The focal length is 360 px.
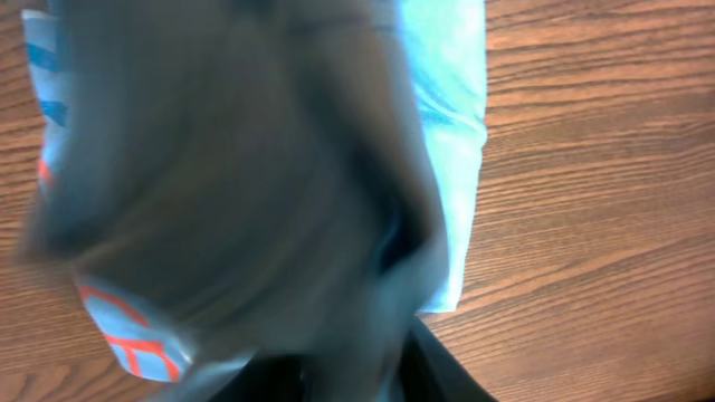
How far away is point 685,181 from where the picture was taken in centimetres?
24.3

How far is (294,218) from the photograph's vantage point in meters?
0.205

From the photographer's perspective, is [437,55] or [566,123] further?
[566,123]

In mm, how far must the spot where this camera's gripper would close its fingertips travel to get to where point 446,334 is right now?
207

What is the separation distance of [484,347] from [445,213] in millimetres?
149

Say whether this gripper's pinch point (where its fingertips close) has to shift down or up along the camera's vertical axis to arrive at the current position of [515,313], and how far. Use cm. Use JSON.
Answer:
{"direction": "down", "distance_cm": 5.2}

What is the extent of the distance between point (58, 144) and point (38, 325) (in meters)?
0.131

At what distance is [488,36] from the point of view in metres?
0.190

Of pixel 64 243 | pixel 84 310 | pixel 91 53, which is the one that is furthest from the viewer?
pixel 84 310

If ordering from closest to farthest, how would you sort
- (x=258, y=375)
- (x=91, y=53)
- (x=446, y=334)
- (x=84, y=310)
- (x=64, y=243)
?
(x=258, y=375) < (x=91, y=53) < (x=64, y=243) < (x=84, y=310) < (x=446, y=334)

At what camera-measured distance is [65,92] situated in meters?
0.177

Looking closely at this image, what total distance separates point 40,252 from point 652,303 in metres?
0.436

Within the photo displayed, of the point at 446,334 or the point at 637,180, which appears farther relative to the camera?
the point at 446,334

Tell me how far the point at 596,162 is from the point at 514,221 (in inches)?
2.44

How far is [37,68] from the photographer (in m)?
0.172

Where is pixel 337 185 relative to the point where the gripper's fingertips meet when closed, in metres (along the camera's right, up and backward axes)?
(-0.010, 0.043, -0.105)

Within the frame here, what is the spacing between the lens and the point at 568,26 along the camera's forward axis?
0.631 feet

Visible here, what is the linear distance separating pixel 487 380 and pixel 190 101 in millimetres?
307

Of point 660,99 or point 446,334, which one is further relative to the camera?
point 446,334

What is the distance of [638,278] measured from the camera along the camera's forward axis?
27.6 centimetres

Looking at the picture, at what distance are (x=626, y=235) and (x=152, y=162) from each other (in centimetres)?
31.1

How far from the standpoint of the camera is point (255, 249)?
0.695ft

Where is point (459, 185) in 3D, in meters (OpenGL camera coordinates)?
(0.055, 0.009, -0.198)

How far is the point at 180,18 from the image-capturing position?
16.7 cm

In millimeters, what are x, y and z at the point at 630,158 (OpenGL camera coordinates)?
(175, 28, -231)

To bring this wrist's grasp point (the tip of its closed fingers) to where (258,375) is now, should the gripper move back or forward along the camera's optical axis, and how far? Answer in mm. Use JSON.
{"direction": "back", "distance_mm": 34}

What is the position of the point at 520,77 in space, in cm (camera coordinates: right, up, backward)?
(9.0, 6.9, -20.1)
